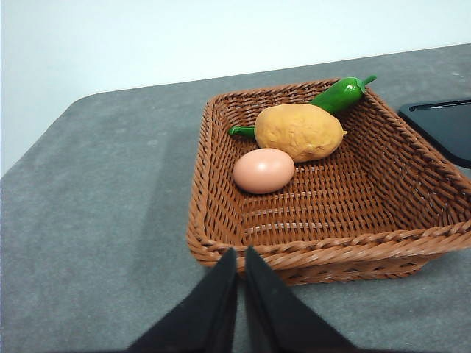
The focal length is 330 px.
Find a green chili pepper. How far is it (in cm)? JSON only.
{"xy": [338, 95], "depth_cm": 38.1}
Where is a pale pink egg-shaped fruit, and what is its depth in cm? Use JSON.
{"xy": [264, 169], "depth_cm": 30.7}
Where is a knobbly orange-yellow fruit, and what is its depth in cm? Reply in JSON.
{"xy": [299, 132], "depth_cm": 33.2}
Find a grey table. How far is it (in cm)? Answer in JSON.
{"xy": [89, 191], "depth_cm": 38.4}
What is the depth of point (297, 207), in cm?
30.7
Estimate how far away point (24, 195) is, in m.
0.39
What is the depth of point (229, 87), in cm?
64.8
